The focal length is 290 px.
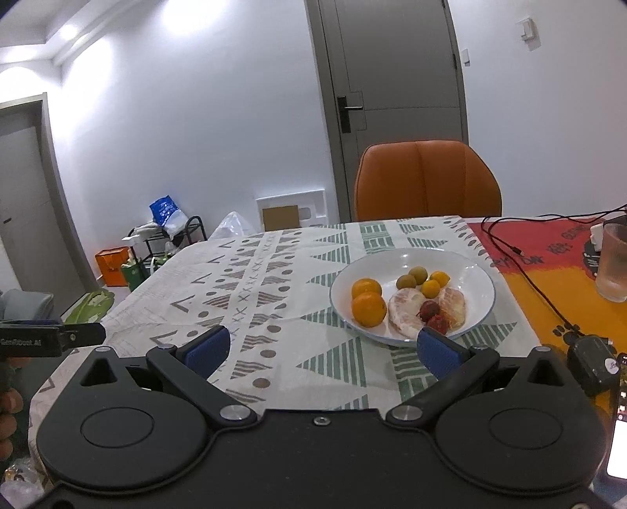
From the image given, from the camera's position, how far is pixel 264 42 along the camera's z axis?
1.431 m

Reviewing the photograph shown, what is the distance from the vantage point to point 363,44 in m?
1.395

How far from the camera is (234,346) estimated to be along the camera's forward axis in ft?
1.131

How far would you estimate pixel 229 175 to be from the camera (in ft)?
6.041

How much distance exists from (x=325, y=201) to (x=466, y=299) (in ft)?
5.149

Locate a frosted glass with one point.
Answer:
(613, 262)

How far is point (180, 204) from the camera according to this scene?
1959 millimetres

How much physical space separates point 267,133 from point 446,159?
1231 mm

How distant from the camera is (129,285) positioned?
202.1cm

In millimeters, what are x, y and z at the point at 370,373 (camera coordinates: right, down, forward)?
(49, 117, 277)

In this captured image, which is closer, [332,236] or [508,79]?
[332,236]

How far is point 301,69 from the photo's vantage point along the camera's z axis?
1503 millimetres

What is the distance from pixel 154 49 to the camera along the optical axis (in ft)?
4.735

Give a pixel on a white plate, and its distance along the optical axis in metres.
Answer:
(463, 266), 0.372 metres

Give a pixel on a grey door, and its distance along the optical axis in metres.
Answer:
(392,78), 1.475 metres

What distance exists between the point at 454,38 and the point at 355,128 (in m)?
0.910

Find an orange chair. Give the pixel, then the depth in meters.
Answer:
(427, 180), 0.859 meters

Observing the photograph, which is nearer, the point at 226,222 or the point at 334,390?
the point at 334,390

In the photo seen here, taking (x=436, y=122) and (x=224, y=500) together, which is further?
(x=436, y=122)

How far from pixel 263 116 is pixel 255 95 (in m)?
0.154

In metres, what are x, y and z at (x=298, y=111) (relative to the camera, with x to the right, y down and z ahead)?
(-0.143, -0.893, 1.624)
